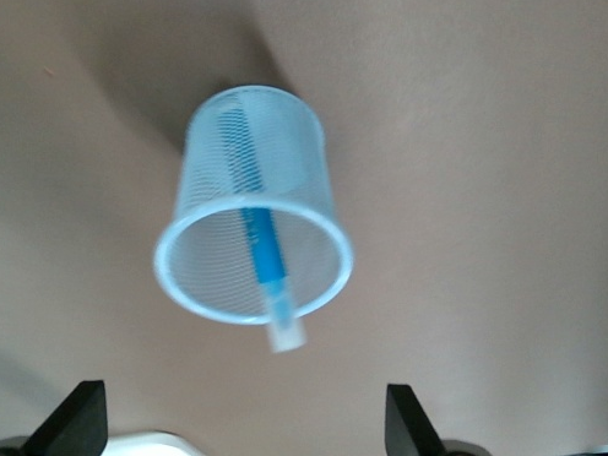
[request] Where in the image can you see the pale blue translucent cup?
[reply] (255, 221)
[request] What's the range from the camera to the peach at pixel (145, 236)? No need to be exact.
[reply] I'd need a view that shows the peach, and this one doesn't.
